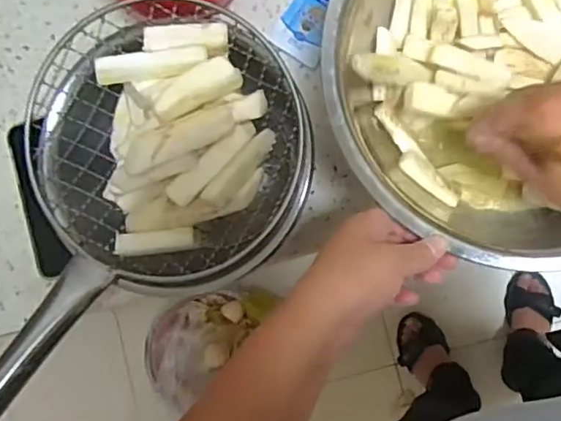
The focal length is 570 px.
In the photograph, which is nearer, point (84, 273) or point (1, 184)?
point (84, 273)

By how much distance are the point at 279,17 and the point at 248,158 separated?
0.553 feet

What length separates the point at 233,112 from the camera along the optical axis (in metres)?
0.433

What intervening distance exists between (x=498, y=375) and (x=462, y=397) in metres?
0.103

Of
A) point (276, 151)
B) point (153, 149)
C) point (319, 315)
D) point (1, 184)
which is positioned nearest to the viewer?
point (319, 315)

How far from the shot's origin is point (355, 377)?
121.8 cm

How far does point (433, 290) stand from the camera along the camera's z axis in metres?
1.265

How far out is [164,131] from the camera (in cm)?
41.9

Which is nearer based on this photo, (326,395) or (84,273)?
(84,273)

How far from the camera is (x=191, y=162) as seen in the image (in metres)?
0.434

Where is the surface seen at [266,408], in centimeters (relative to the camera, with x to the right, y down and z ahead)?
(-0.5, 10.4, 30.9)

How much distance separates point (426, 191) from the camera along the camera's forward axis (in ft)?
1.554

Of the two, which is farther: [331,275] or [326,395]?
[326,395]

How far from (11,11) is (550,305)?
3.433ft

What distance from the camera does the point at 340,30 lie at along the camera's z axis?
41.2cm

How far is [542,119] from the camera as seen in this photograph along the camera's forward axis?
1.007ft

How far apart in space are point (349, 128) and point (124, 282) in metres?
0.212

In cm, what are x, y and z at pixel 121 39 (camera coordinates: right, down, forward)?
(-12.2, -13.6, 48.9)

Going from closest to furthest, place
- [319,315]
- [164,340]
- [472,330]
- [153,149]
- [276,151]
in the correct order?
[319,315], [153,149], [276,151], [164,340], [472,330]

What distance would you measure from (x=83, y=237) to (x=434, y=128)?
11.70 inches

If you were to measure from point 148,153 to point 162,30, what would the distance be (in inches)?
3.67

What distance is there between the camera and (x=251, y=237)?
45.3 cm

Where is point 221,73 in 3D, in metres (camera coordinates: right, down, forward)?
(-0.039, -0.097, 0.423)
